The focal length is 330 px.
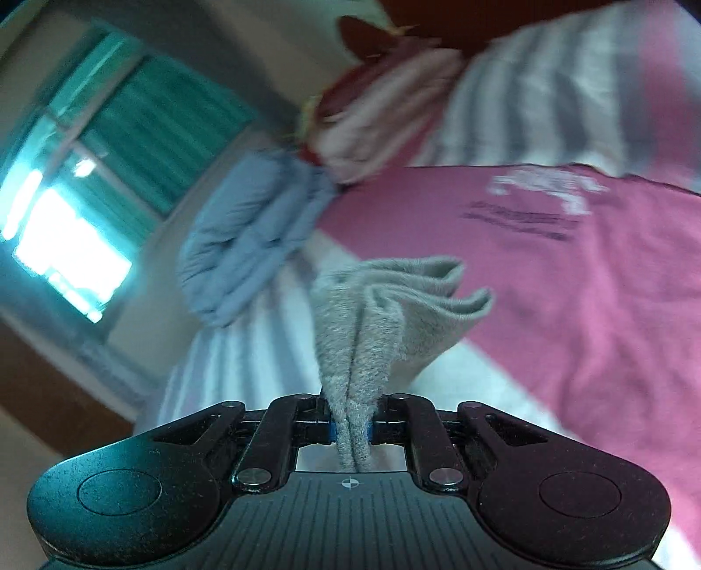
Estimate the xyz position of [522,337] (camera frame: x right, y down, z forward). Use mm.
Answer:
(132, 26, 231)

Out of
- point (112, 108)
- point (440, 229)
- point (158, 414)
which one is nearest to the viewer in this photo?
point (440, 229)

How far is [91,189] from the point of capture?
1.260m

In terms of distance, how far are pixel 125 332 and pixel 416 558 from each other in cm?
197.5

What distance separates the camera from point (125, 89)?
3.656ft

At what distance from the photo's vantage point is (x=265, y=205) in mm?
791

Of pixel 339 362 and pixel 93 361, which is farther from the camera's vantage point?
pixel 93 361

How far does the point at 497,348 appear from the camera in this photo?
9.55 inches

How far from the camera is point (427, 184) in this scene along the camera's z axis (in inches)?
19.62

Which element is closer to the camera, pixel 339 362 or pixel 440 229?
pixel 339 362

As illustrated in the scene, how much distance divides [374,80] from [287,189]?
0.361m

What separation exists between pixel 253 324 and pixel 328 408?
0.657 meters

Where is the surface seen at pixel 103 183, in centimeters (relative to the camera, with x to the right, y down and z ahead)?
(-137.1, -66.0, 127.4)

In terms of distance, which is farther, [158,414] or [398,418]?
[158,414]

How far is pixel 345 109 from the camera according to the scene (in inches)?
26.62

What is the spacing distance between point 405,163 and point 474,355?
502 millimetres

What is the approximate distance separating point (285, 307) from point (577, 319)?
521 millimetres

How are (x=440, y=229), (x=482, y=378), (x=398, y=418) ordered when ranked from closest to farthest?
(x=398, y=418)
(x=482, y=378)
(x=440, y=229)

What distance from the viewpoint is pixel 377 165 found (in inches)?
29.01

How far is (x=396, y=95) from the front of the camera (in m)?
0.666

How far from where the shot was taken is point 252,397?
0.498 metres

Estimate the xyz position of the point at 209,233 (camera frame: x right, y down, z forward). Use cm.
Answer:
(-38.1, -18.6, 77.1)

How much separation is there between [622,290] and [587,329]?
4.2cm
